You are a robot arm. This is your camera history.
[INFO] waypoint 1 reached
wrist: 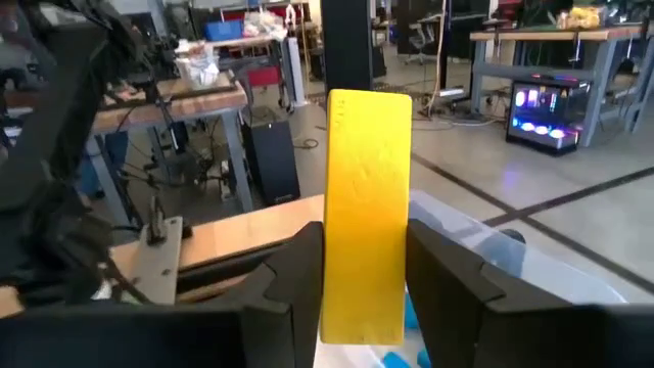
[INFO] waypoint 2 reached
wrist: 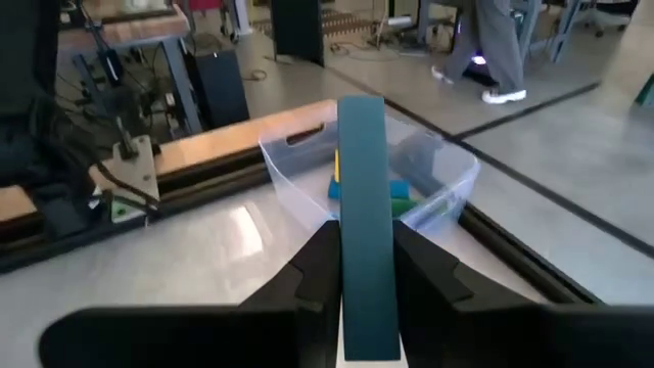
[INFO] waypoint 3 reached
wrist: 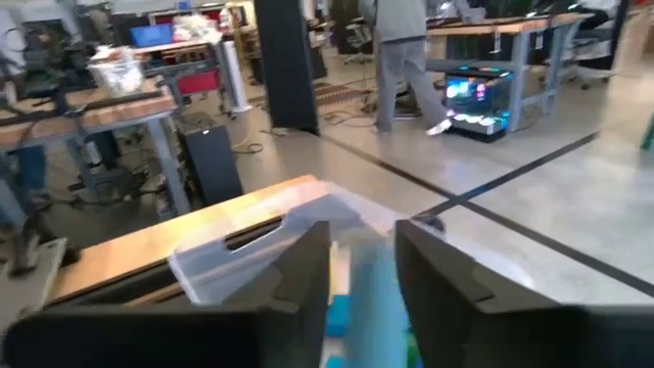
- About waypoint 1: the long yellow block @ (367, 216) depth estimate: 0.098 m.
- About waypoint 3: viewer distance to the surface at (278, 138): 3.260 m.
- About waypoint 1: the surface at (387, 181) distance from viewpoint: 0.099 m.
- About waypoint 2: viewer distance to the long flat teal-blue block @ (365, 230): 0.089 m.
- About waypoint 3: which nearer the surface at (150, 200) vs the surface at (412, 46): The surface at (150, 200).
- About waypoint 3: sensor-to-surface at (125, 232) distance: 1.704 m.
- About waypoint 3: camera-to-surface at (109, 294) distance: 0.293 m.
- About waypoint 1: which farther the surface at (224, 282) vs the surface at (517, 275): The surface at (224, 282).
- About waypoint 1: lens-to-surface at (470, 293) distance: 0.063 m.
